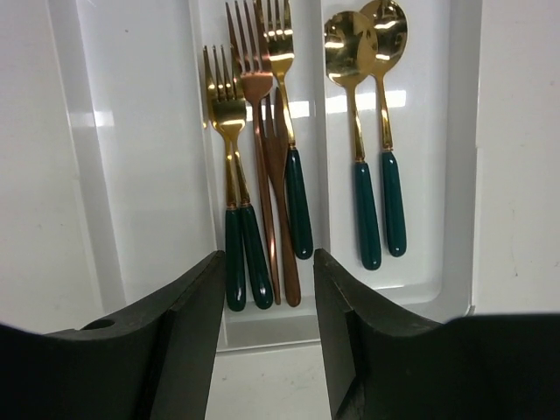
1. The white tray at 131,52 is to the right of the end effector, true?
No.
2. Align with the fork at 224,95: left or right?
left
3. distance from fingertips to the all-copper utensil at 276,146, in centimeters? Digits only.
11.7
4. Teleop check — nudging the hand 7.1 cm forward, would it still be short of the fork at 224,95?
Yes.
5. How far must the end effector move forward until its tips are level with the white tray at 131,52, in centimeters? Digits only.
15.2
